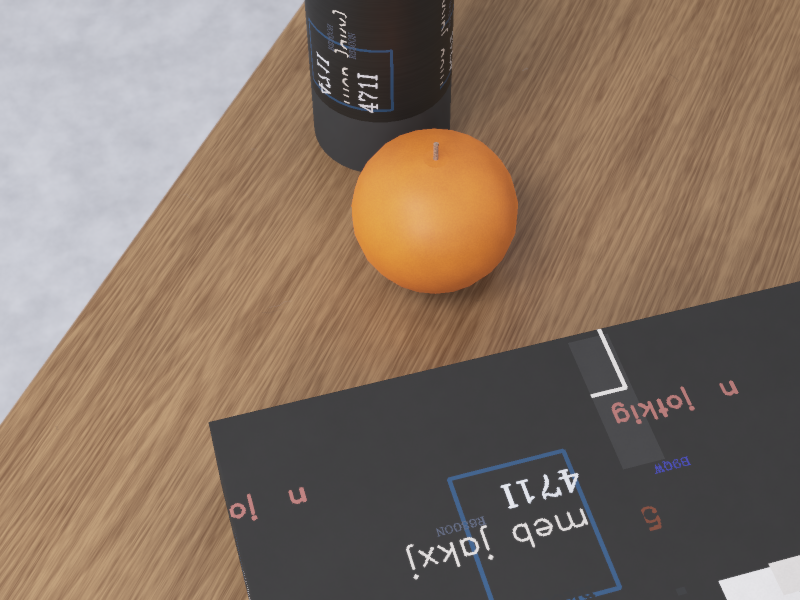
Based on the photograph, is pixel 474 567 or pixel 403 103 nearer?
pixel 474 567

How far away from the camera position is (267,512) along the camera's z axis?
601 millimetres

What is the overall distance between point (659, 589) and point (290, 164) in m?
0.330

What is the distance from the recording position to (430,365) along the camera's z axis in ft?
2.334

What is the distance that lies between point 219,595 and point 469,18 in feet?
1.290

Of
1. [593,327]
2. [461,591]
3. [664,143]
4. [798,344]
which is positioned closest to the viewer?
[461,591]

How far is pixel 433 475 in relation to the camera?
61.2cm

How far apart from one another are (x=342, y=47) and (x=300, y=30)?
0.145 metres

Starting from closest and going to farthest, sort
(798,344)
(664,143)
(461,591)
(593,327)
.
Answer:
(461,591) → (798,344) → (593,327) → (664,143)

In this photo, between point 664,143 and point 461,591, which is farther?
point 664,143

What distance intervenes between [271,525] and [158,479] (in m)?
0.096

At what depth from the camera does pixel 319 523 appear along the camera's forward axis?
1.962 ft

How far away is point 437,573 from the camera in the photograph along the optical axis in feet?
1.916

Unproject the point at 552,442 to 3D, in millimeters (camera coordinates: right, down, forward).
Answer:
(65, 61, 621)

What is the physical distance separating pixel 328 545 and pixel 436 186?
185 millimetres

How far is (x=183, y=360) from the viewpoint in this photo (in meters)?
0.714

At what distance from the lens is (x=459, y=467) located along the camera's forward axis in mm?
614

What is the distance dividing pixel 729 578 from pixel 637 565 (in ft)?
0.121

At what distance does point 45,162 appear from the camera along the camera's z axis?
2066 millimetres

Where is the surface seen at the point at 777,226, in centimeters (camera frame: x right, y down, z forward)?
(19.9, -3.9, 76.4)

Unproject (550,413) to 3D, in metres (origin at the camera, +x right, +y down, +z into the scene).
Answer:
(0.065, 0.049, 0.630)

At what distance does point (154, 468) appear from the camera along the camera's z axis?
2.221 feet
